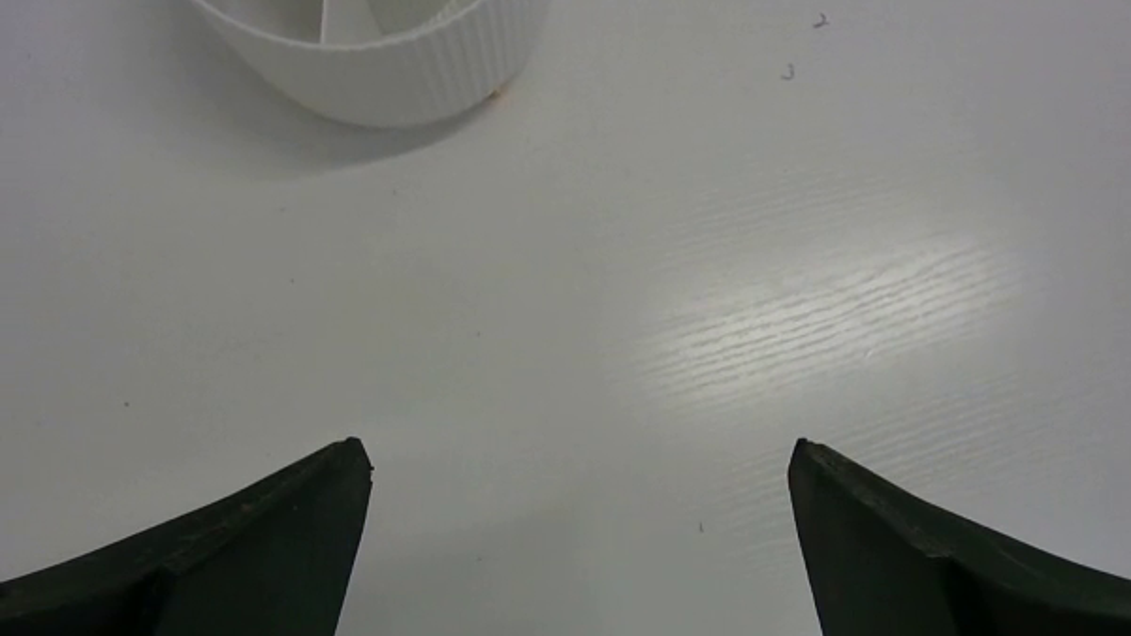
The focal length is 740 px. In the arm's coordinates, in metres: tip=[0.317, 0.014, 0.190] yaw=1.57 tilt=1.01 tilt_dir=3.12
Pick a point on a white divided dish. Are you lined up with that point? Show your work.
White divided dish: at (386, 21)
Going straight down, the gripper lands at: (580, 466)
Gap right in the picture ≈ -0.080 m
Gap up in the picture ≈ 0.185 m
Picture right, in the arm's axes = (cos(yaw), sin(yaw)) = (cos(1.57), sin(1.57)) = (0.001, 1.000)
Picture up, in the arm's axes = (-sin(yaw), cos(yaw)) = (-1.000, 0.001)
Move = gap right × picture right + gap up × picture up = -0.080 × (0.001, 1.000) + 0.185 × (-1.000, 0.001) = (-0.185, -0.080) m
New position = tip + move = (0.317, 0.014) + (-0.185, -0.080) = (0.132, -0.066) m
Distance to move = √((-0.185)² + (-0.080)²) = 0.202 m
Lined up (within 0.02 m)? 0.202 ≥ 0.02, so no
